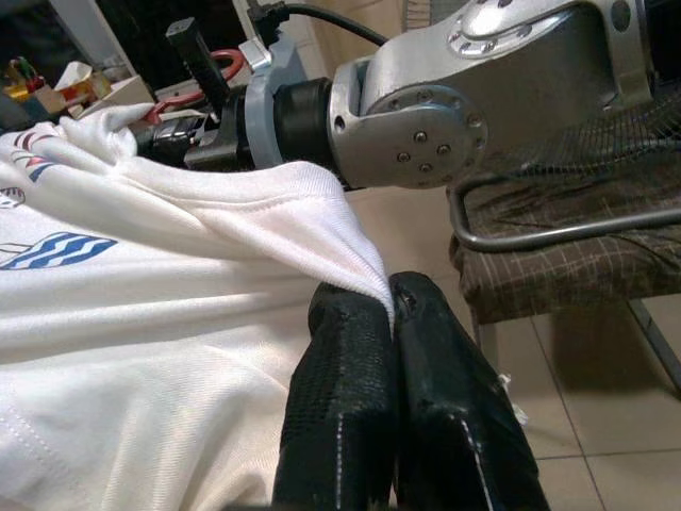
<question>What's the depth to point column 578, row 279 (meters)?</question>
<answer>0.639</answer>
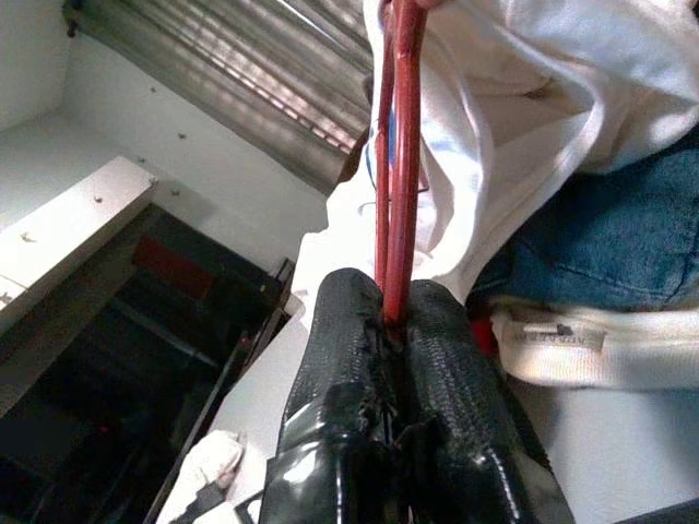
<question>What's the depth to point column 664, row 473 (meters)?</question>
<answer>0.162</answer>
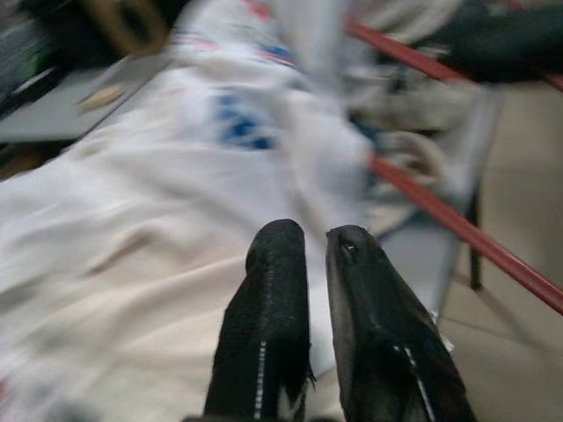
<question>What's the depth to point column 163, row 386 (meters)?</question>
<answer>0.176</answer>
